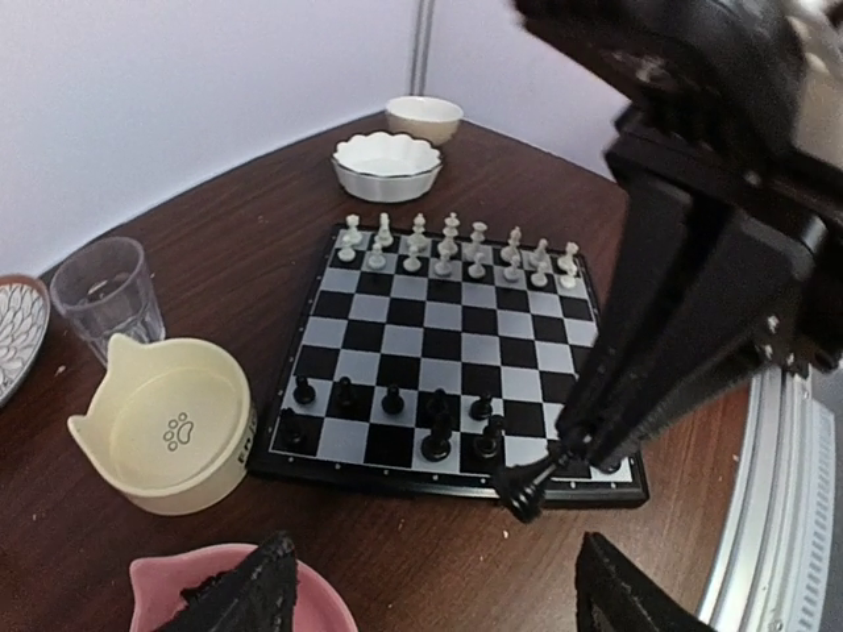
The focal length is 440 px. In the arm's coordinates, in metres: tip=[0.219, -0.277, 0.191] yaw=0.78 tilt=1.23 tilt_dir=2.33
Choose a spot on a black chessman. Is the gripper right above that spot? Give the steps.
Black chessman: pixel (303, 394)
Going straight down, the gripper lands: below the picture
Gap right in the picture ≈ -0.086 m
Gap up in the picture ≈ 0.154 m
Picture right, in the arm's axes = (cos(yaw), sin(yaw)) = (cos(0.78), sin(0.78)) = (0.711, 0.703)
Picture up, in the arm's axes = (-sin(yaw), cos(yaw)) = (-0.703, 0.711)
Move = gap right × picture right + gap up × picture up = -0.086 × (0.711, 0.703) + 0.154 × (-0.703, 0.711) = (-0.169, 0.049) m
Goal = tip + move = (0.219, -0.277) + (-0.169, 0.049) = (0.050, -0.228) m
Distance to move = √((-0.169)² + 0.049²) = 0.176 m
Lined up (within 0.02 m)? 0.176 ≥ 0.02, so no
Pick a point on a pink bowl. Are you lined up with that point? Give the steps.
Pink bowl: pixel (160, 578)
Going straight down, the gripper lands: below the picture
Gap right in the picture ≈ -0.142 m
Gap up in the picture ≈ 0.006 m
Picture right, in the arm's axes = (cos(yaw), sin(yaw)) = (cos(0.78), sin(0.78)) = (0.711, 0.703)
Picture up, in the arm's axes = (-sin(yaw), cos(yaw)) = (-0.703, 0.711)
Move = gap right × picture right + gap up × picture up = -0.142 × (0.711, 0.703) + 0.006 × (-0.703, 0.711) = (-0.105, -0.096) m
Goal = tip + move = (0.219, -0.277) + (-0.105, -0.096) = (0.114, -0.373) m
Distance to move = √((-0.105)² + (-0.096)²) = 0.142 m
Lined up (within 0.02 m)? 0.142 ≥ 0.02, so no
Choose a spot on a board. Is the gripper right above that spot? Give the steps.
Board: pixel (419, 332)
Going straight down, the gripper lands: below the picture
Gap right in the picture ≈ -0.005 m
Gap up in the picture ≈ 0.229 m
Picture right, in the arm's axes = (cos(yaw), sin(yaw)) = (cos(0.78), sin(0.78)) = (0.711, 0.703)
Picture up, in the arm's axes = (-sin(yaw), cos(yaw)) = (-0.703, 0.711)
Move = gap right × picture right + gap up × picture up = -0.005 × (0.711, 0.703) + 0.229 × (-0.703, 0.711) = (-0.165, 0.159) m
Goal = tip + move = (0.219, -0.277) + (-0.165, 0.159) = (0.054, -0.118) m
Distance to move = √((-0.165)² + 0.159²) = 0.229 m
Lined up (within 0.02 m)? 0.229 ≥ 0.02, so no
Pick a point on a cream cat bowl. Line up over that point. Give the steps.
Cream cat bowl: pixel (165, 431)
Going straight down, the gripper lands: below the picture
Gap right in the picture ≈ -0.189 m
Gap up in the picture ≈ 0.115 m
Picture right, in the arm's axes = (cos(yaw), sin(yaw)) = (cos(0.78), sin(0.78)) = (0.711, 0.703)
Picture up, in the arm's axes = (-sin(yaw), cos(yaw)) = (-0.703, 0.711)
Move = gap right × picture right + gap up × picture up = -0.189 × (0.711, 0.703) + 0.115 × (-0.703, 0.711) = (-0.215, -0.051) m
Goal = tip + move = (0.219, -0.277) + (-0.215, -0.051) = (0.004, -0.328) m
Distance to move = √((-0.215)² + (-0.051)²) = 0.221 m
Lined up to begin with (within 0.02 m)? 0.221 ≥ 0.02, so no
